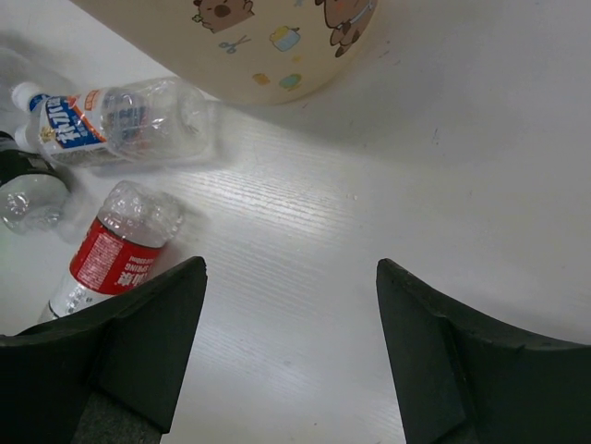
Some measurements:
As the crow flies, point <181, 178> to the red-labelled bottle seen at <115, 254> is 0.10 m.
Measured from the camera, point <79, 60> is 0.41 m away.
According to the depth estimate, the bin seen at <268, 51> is 0.23 m from the camera.
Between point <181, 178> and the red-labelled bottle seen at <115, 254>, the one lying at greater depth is point <181, 178>.
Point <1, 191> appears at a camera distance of 0.34 m.
